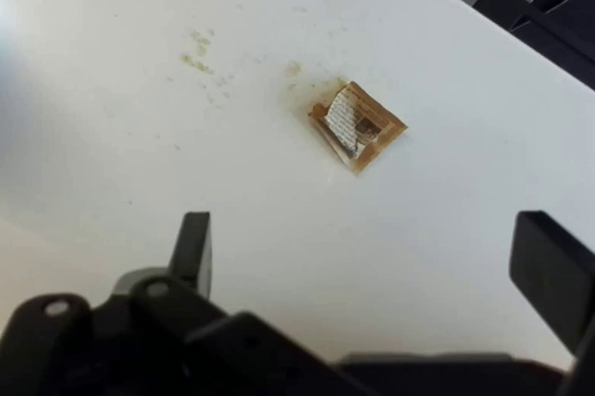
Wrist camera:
<question>Tell me how wide the brown packet at x=355, y=122 is. I need it in millimetres.</question>
<answer>48 mm</answer>
